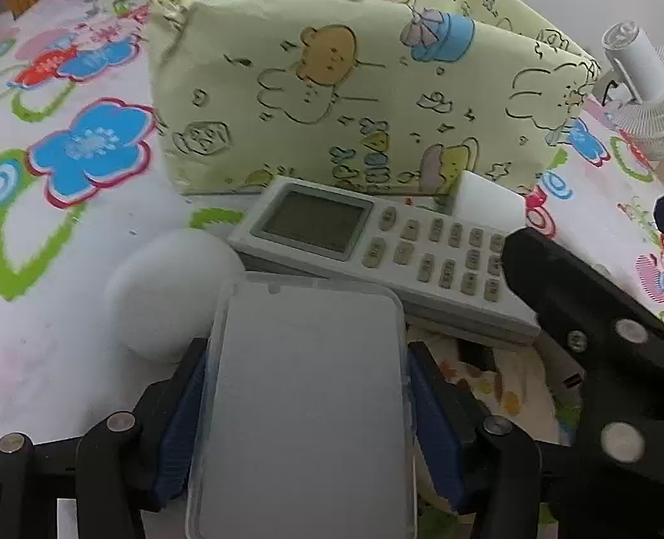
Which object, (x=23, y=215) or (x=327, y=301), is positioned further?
(x=23, y=215)

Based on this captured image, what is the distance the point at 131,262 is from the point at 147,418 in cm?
7.5

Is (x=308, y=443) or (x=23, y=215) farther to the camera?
(x=23, y=215)

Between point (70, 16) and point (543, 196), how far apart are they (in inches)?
19.00

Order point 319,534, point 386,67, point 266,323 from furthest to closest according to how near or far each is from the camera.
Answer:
1. point 386,67
2. point 266,323
3. point 319,534

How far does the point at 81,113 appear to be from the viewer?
0.20 m

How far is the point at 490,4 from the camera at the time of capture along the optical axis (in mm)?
198

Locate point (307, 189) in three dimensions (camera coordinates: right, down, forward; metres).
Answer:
(-0.010, -0.034, 0.162)

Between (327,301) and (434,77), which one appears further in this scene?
(434,77)

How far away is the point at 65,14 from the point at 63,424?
43.4 cm

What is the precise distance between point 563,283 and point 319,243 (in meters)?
0.09

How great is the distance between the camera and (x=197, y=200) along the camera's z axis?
0.572ft

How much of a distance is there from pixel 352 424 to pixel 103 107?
0.24 m

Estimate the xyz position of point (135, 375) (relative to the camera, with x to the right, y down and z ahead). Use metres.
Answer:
(-0.071, 0.040, 0.127)

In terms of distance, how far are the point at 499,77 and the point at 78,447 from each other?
7.06 inches

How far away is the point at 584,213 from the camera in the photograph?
22.2 cm

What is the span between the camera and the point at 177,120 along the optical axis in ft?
0.44

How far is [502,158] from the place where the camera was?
177 millimetres

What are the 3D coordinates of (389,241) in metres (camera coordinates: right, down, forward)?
(0.021, -0.010, 0.143)

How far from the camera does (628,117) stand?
56.1 cm

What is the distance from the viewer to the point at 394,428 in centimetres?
9.0

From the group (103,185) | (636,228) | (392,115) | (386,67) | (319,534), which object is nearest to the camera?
(319,534)

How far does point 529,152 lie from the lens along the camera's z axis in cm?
17.5
